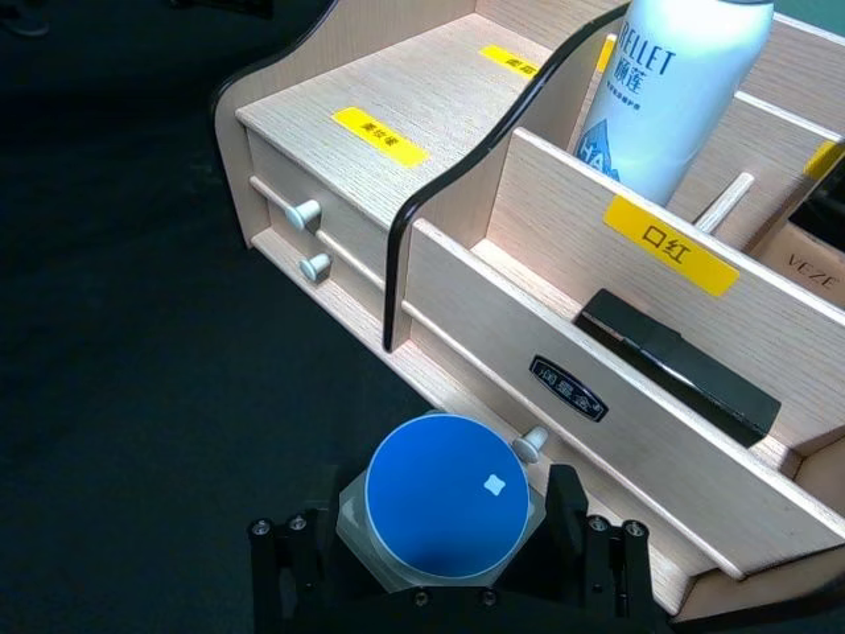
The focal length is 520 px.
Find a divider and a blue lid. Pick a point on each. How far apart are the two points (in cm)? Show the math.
Divider: pixel (779, 336), depth ≈ 17.4 cm
Blue lid: pixel (446, 485), depth ≈ 16.9 cm
Difference across the image ≈ 12.3 cm
Depth difference = 17.4 - 16.9 = 0.5 cm
Total distance = √(difference across the image² + depth difference²) = √(12.3² + 0.5²) = 12.3 cm
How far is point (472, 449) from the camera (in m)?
0.18
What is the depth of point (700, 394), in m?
0.19
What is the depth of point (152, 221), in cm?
30.1
